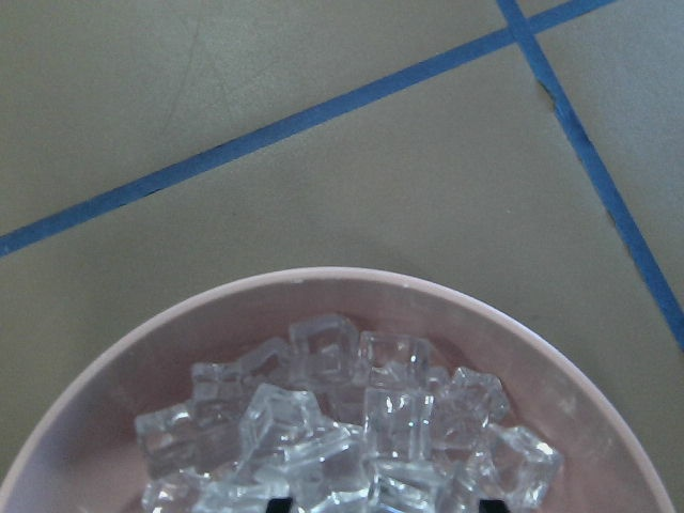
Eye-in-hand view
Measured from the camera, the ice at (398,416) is 18.0 cm away.
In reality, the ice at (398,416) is 2.4 cm wide.
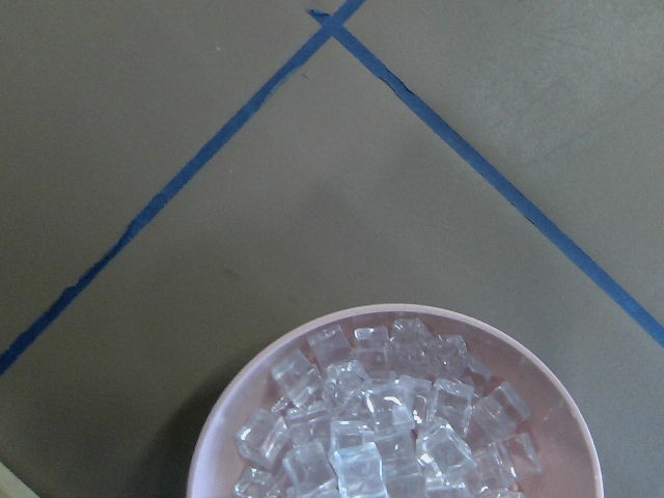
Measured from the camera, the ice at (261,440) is 28.0 cm away.
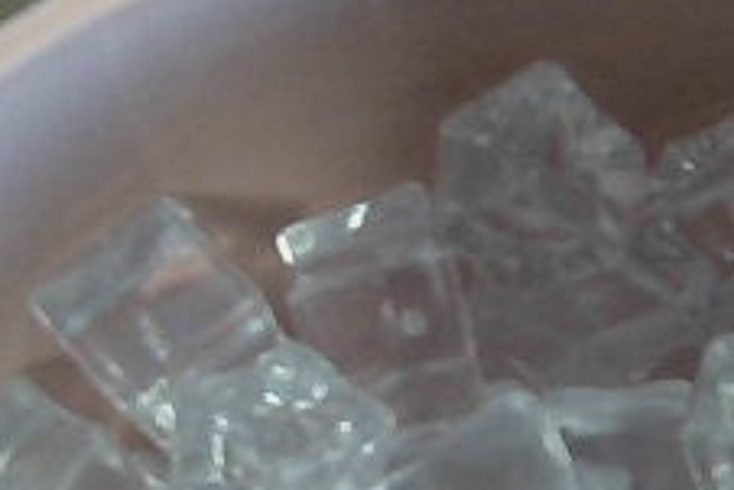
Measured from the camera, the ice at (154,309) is 17.2 cm away.
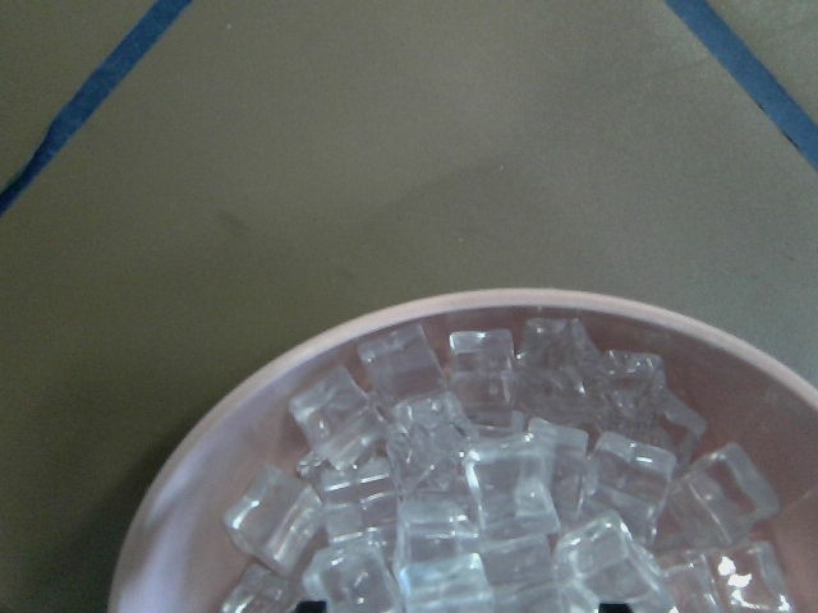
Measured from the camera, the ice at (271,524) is 18.9 cm away.
